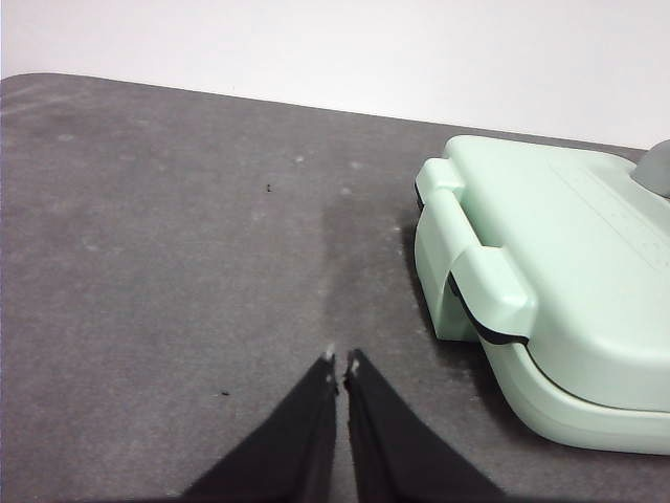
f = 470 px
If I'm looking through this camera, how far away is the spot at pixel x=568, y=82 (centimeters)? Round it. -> 70
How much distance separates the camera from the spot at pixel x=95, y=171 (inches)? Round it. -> 17
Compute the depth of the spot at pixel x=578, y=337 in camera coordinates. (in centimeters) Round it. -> 20
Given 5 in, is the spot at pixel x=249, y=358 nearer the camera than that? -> Nope.
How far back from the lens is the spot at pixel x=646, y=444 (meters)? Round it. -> 0.23
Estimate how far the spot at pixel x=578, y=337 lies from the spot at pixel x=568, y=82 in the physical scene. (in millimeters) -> 617
